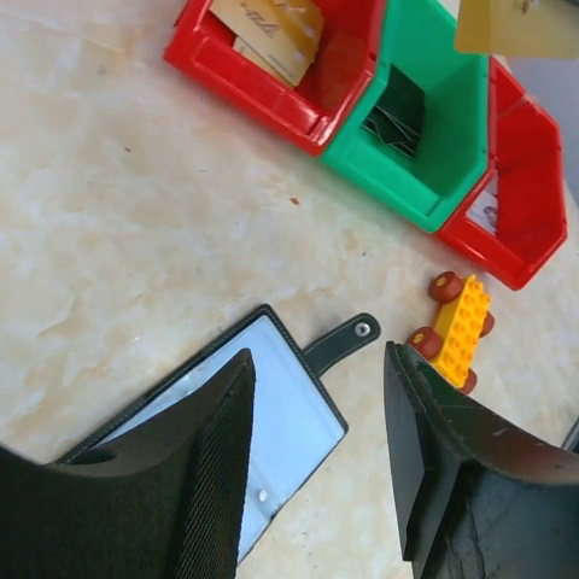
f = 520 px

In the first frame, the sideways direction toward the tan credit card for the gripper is right.
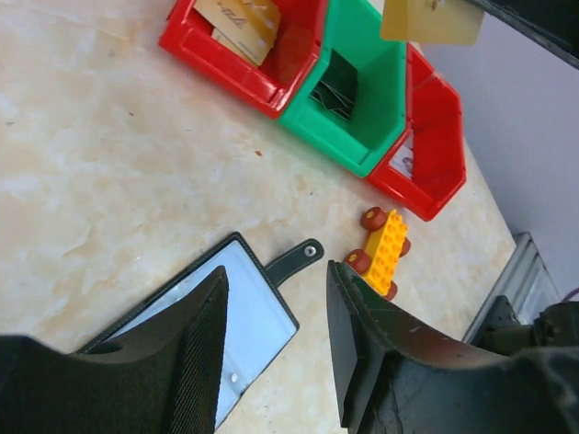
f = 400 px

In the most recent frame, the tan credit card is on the right.
